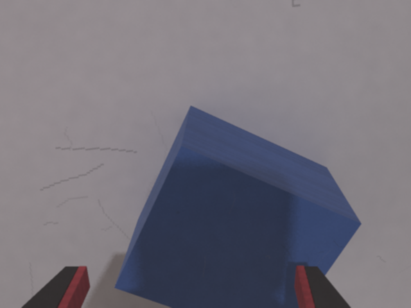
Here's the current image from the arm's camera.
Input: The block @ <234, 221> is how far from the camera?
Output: 12.5cm
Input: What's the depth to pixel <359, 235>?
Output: 17.8cm
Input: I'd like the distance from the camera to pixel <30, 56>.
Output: 15.1cm
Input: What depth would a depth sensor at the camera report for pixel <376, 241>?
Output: 17.9cm
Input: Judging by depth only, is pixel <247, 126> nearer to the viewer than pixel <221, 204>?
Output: No
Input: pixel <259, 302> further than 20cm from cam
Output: No
